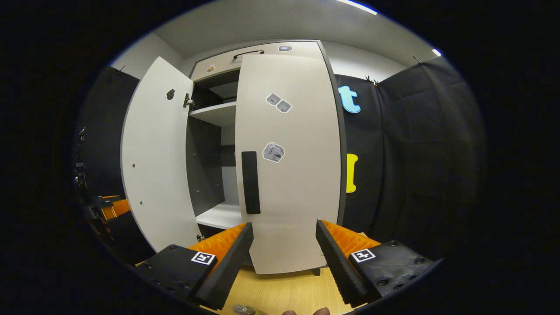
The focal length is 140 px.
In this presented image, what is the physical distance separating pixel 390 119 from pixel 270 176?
1.111 m

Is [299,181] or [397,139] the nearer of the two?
[299,181]

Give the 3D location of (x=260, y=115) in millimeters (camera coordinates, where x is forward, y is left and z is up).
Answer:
(330, 52, 129)

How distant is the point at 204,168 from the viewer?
531 mm

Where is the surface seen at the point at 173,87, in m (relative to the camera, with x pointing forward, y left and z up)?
(0.291, 0.345, 0.268)

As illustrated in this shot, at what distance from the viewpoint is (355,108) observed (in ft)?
3.030

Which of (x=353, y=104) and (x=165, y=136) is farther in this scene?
(x=353, y=104)

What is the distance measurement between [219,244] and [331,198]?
1.006ft

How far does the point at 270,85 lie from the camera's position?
33.0cm

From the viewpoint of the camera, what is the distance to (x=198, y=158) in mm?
490

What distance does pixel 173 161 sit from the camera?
34.2cm

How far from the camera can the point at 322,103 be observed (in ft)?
1.078

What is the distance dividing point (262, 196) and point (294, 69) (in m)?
0.413

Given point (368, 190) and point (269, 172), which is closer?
point (269, 172)

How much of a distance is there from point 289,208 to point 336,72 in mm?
1321

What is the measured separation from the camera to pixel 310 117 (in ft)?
1.082

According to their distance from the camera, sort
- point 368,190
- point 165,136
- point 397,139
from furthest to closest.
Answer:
point 368,190 → point 397,139 → point 165,136

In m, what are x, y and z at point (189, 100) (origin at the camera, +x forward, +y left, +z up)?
(0.384, 0.332, 0.247)

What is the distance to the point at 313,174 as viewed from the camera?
0.333 m

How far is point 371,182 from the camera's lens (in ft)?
3.085

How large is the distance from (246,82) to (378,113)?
3.697ft

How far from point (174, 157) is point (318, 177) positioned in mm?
430

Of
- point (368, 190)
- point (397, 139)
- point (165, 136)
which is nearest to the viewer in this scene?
point (165, 136)
